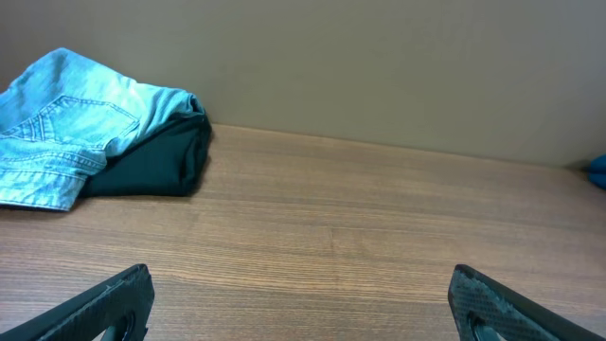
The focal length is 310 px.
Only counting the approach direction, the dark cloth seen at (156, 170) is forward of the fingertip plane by 27 cm.
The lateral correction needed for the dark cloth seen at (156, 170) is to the left.
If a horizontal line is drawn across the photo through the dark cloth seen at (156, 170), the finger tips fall below it.
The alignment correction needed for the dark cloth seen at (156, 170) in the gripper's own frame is 18 cm to the left and 9 cm down.
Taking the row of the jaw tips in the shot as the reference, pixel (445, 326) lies below it.
